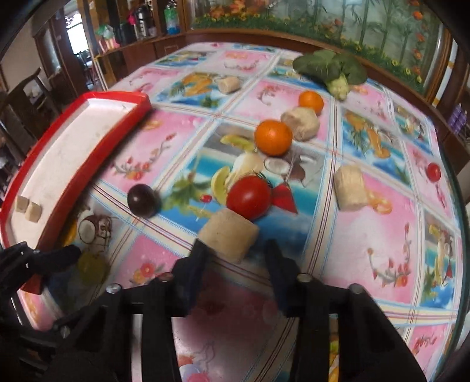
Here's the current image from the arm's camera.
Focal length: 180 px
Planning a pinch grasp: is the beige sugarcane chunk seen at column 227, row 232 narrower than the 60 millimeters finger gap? Yes.
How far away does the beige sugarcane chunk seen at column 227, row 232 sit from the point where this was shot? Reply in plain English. I'd estimate 105 millimeters.
